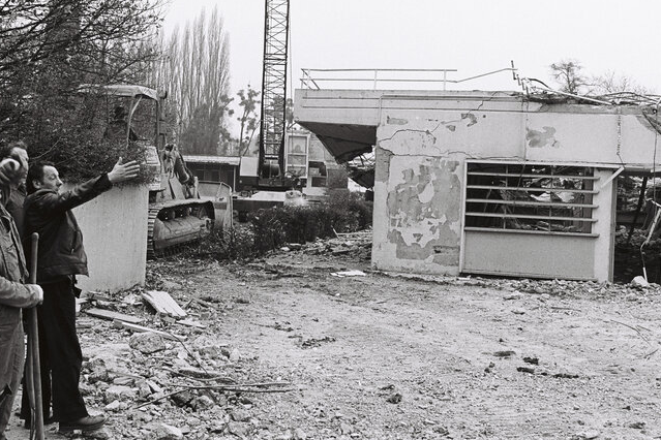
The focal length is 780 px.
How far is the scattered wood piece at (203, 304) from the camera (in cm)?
1068.4
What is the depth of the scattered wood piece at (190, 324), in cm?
930.1
